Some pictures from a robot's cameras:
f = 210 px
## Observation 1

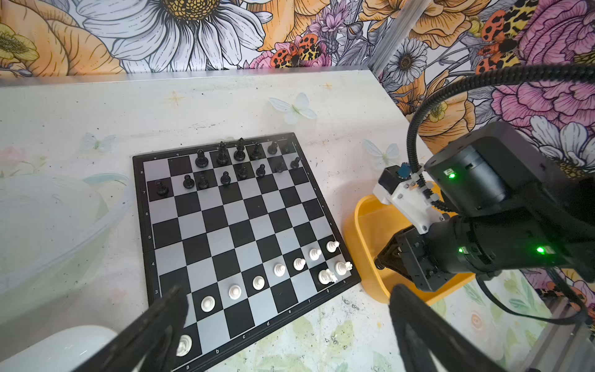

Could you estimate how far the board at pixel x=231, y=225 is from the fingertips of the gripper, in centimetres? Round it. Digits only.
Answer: 24
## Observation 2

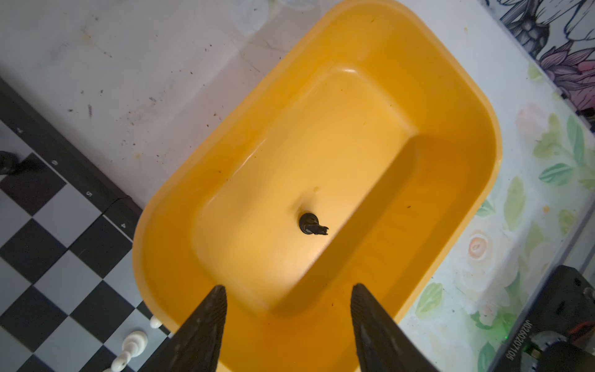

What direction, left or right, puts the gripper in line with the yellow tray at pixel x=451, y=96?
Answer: right
